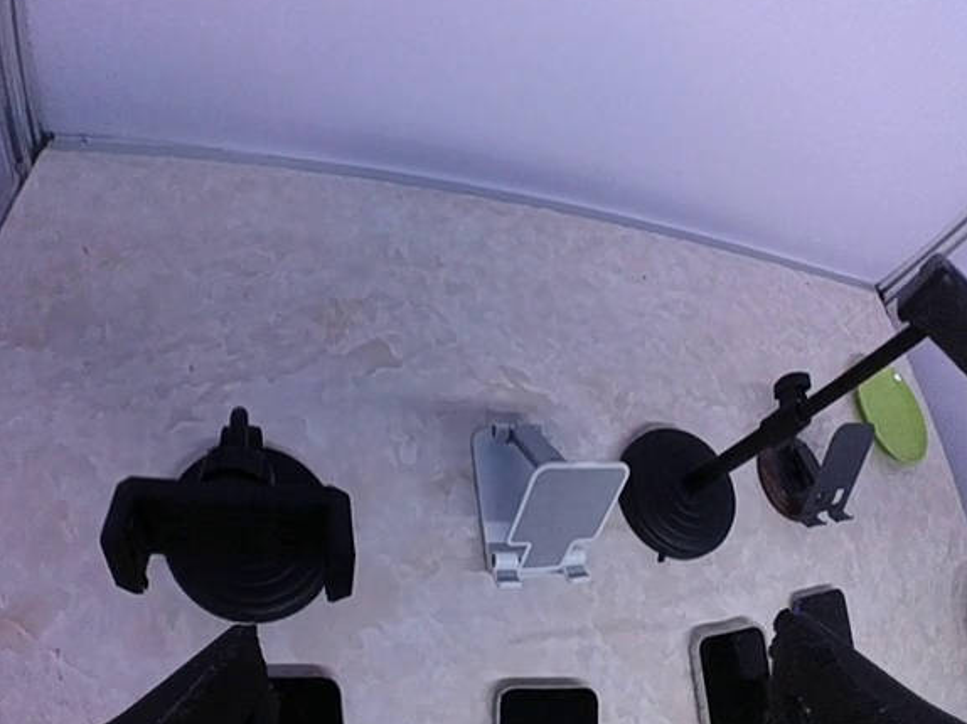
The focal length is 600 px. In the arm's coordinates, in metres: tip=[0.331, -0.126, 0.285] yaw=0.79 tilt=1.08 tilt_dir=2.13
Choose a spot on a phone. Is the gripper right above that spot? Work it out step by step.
Phone: pixel (546, 723)
Spot straight below the gripper: (342, 691)
Offset right in the picture ≈ 0.129 m
Offset up in the picture ≈ -0.017 m
Picture right, in the arm's axes = (cos(yaw), sin(yaw)) = (cos(0.79), sin(0.79)) = (0.704, 0.710)
Picture up, in the arm's axes = (-sin(yaw), cos(yaw)) = (-0.710, 0.704)
Move = offset right × picture right + offset up × picture up = 0.129 × (0.704, 0.710) + (-0.017) × (-0.710, 0.704) = (0.103, 0.080) m
Goal = tip + move = (0.331, -0.126) + (0.103, 0.080) = (0.434, -0.046) m
Distance to move = √(0.103² + 0.080²) = 0.130 m
Lined up (within 0.02 m)? 0.130 ≥ 0.02, so no
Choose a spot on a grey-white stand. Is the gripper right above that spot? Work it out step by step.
Grey-white stand: pixel (546, 504)
Spot straight below the gripper: (342, 691)
Offset right in the picture ≈ 0.103 m
Offset up in the picture ≈ 0.112 m
Picture right, in the arm's axes = (cos(yaw), sin(yaw)) = (cos(0.79), sin(0.79)) = (0.704, 0.710)
Picture up, in the arm's axes = (-sin(yaw), cos(yaw)) = (-0.710, 0.704)
Move = offset right × picture right + offset up × picture up = 0.103 × (0.704, 0.710) + 0.112 × (-0.710, 0.704) = (-0.007, 0.152) m
Goal = tip + move = (0.331, -0.126) + (-0.007, 0.152) = (0.324, 0.026) m
Distance to move = √((-0.007)² + 0.152²) = 0.152 m
Lined up (within 0.02 m)? 0.152 ≥ 0.02, so no
